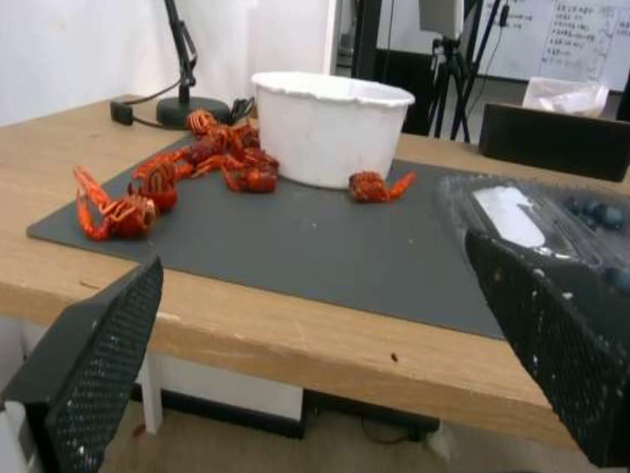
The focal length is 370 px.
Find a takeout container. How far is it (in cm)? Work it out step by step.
Location: (330, 128)
Edge pixels: (259, 120), (397, 142)
Size in the image = sqrt((397 - 259)^2 + (142 - 120)^2) = 140 px
Real size: about 18.0 cm
Distance = focal length * real size / size in the image = 370 * 18.0 / 140 = 47.6 cm
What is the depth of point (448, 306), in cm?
28.5
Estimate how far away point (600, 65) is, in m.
2.31
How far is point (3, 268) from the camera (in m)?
0.28
